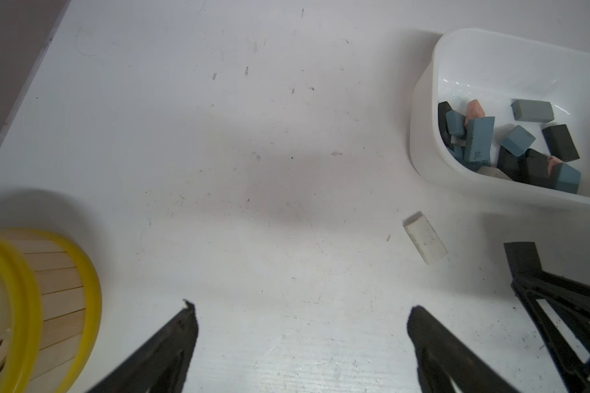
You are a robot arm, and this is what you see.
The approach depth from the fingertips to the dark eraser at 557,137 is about 0.210 metres.
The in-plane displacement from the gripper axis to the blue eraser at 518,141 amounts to 0.255 metres right and 0.022 metres up.
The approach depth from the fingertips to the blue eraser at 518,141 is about 0.191 metres.
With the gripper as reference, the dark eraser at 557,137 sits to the right.
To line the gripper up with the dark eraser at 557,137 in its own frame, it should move 0.320 metres right and 0.022 metres up.
